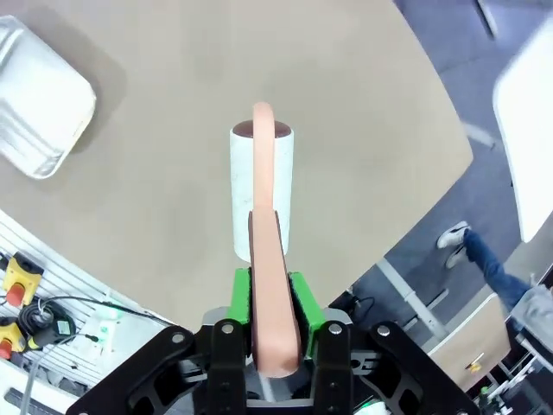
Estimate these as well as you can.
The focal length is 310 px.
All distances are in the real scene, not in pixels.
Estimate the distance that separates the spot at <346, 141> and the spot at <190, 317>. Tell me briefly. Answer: Approximately 0.38m.
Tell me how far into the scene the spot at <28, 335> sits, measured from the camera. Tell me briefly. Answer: Approximately 0.57m.
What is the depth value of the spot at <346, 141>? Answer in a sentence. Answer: Its depth is about 0.43m.
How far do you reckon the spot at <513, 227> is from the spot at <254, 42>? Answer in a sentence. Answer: My estimate is 2.83m.
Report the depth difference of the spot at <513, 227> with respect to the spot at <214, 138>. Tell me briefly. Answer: Looks like 1.82m.
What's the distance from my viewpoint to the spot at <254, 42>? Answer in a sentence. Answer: Its depth is about 0.34m.
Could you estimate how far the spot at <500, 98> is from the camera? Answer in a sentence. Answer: I'd say 0.50m.
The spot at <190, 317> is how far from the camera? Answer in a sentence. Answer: That's 0.50m.
